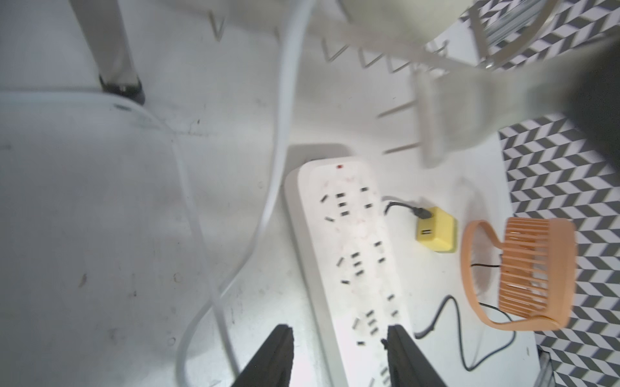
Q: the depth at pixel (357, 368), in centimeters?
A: roughly 15.9 cm
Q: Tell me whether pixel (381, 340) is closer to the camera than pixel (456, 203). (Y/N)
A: Y
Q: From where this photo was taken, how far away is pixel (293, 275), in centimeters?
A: roughly 16.9 cm
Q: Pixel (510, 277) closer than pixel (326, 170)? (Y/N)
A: N
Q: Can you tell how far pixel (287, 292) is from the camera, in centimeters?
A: roughly 16.4 cm
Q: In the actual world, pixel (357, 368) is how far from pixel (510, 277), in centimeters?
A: roughly 26.4 cm
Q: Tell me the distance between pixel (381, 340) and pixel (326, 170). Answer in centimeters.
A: roughly 13.3 cm
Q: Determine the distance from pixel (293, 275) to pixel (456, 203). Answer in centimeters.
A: roughly 30.6 cm
